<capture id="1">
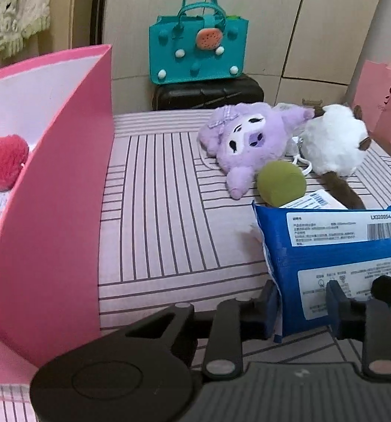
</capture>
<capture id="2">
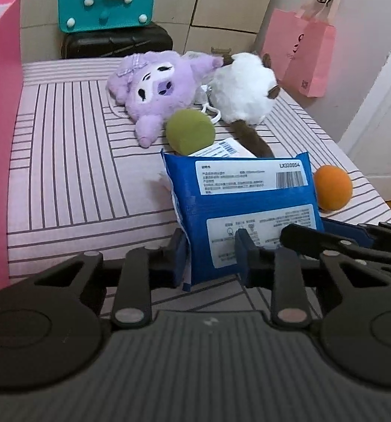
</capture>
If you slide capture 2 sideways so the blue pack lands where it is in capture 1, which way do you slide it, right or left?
right
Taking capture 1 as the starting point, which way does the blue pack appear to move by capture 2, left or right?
left
